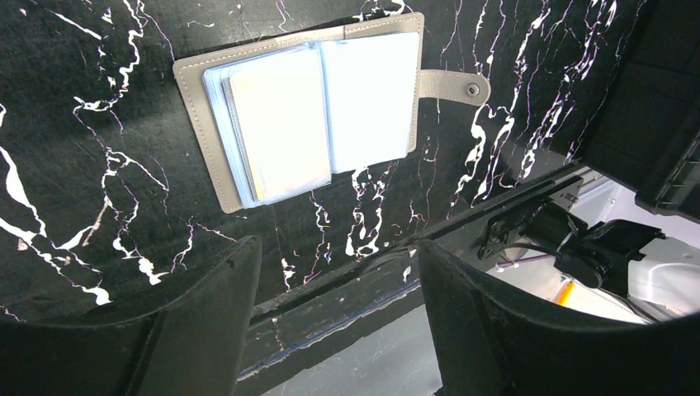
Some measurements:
- Give the depth of point (106, 274) relative to the camera. Answer in millimetres. Return JSON.
- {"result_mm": 231}
- Estimate how far from the lens point (41, 266) is. Answer in millimetres. Return JSON.
- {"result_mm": 207}
- Work out how far point (290, 84) is from the camera's viewpoint. Answer in millimetres. Return JSON.
- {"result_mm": 208}
- Kindly provide the distance between point (474, 124) and point (41, 266). Answer in millimetres. Return JSON.
- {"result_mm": 349}
- If you measured straight from point (530, 122) to point (290, 84) with a ruler, what would you get (millimetres)? Return JSON.
- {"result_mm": 300}
- More than 300 millimeters between the camera and point (229, 119)? Return JSON.
- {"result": false}
